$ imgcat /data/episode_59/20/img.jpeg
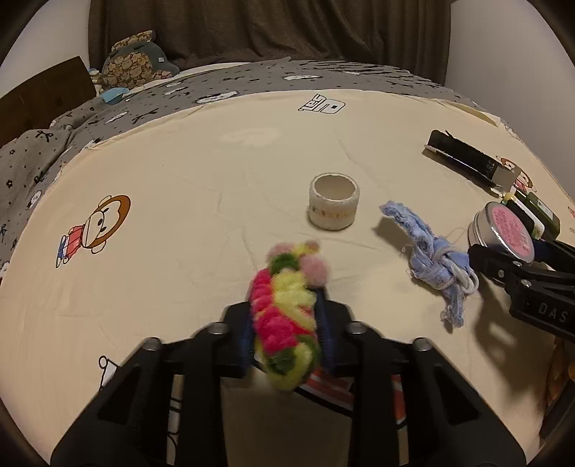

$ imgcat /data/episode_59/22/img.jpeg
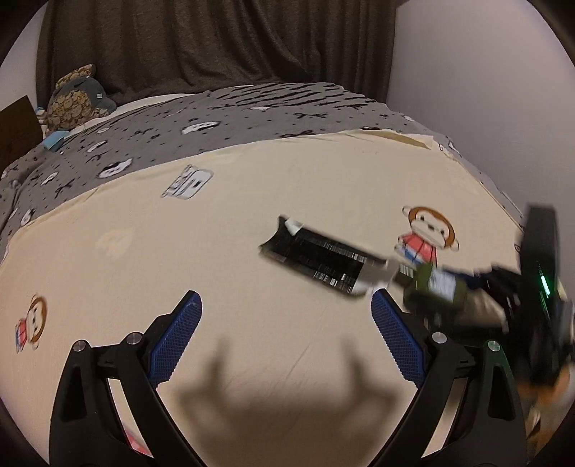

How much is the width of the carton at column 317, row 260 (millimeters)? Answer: 45
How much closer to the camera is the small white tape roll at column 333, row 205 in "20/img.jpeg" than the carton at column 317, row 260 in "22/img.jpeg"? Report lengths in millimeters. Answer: 79
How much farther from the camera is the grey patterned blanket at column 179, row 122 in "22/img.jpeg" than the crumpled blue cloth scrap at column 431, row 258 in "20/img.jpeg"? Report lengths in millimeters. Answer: 407
